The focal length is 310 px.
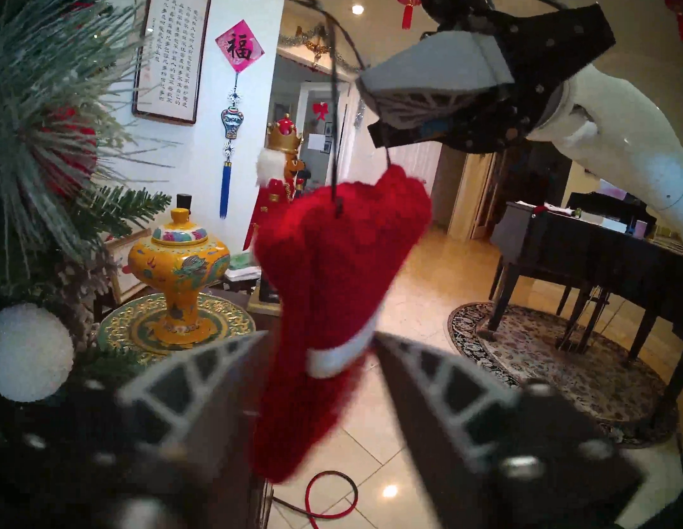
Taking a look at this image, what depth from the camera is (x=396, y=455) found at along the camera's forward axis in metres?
1.151

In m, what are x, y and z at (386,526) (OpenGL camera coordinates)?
(0.148, -0.810, -0.869)

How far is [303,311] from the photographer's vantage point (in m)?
0.094

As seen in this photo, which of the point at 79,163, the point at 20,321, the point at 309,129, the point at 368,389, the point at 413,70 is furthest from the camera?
the point at 309,129

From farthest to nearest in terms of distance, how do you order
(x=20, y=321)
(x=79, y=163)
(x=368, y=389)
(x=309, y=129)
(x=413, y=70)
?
(x=309, y=129), (x=368, y=389), (x=20, y=321), (x=79, y=163), (x=413, y=70)

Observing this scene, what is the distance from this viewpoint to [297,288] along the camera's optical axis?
0.293ft

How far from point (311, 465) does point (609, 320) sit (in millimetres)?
2811

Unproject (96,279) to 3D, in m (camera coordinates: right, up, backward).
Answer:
(-0.185, -0.013, -0.206)

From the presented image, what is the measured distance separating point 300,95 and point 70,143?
4575 millimetres

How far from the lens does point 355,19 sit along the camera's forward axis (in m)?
2.702

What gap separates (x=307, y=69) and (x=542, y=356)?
154.48 inches

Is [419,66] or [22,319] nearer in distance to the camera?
[419,66]

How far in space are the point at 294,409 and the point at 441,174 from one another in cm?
530.2

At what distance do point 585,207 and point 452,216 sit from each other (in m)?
3.551

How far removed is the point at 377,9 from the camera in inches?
96.98

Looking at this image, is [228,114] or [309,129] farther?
[309,129]

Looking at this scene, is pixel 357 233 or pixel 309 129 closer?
pixel 357 233

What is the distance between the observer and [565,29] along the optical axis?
115 mm

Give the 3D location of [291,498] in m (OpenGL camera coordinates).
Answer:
(-0.151, -0.739, -0.903)

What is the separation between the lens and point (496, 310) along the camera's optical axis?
2112 mm

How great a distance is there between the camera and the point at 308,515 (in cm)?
86.0

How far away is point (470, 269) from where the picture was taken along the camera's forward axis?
3.827m

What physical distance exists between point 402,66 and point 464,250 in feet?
16.221
